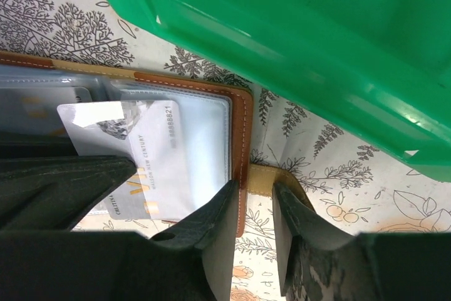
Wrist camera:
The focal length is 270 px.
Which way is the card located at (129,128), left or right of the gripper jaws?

left

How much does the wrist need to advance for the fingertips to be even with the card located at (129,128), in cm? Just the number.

1.4

